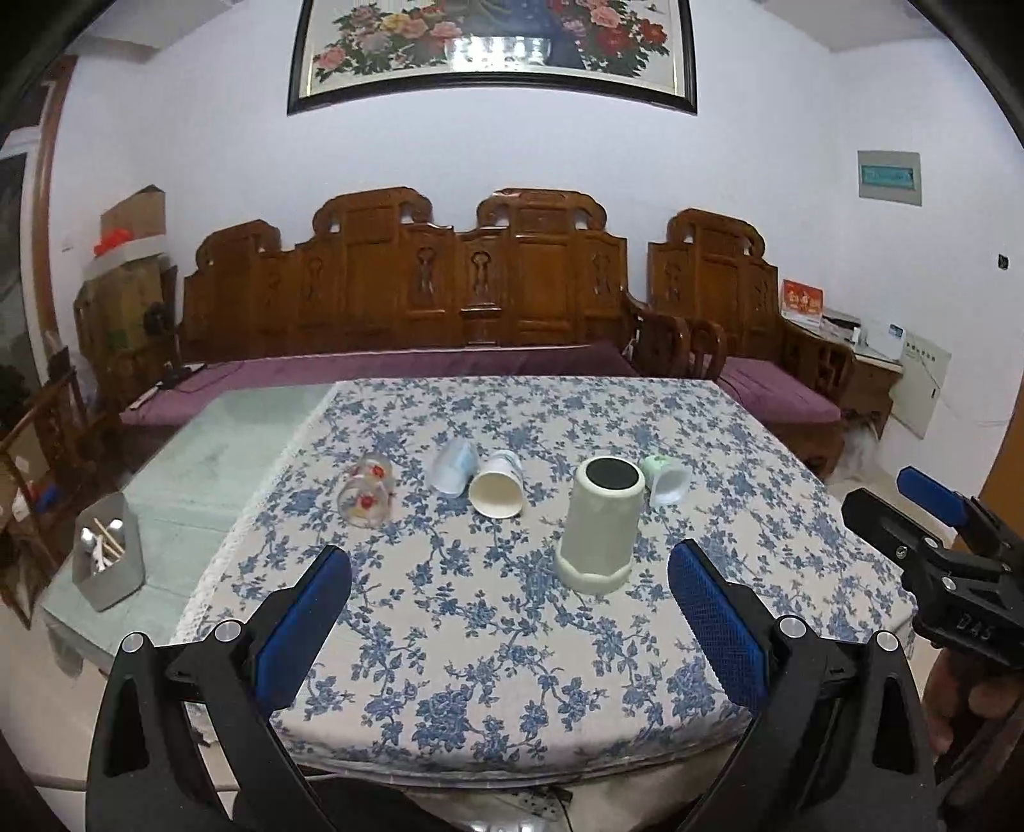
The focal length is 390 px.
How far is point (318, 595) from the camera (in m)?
0.090
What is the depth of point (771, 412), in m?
1.069
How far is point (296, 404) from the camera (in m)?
0.812
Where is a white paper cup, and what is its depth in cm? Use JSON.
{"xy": [496, 489], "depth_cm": 50.2}
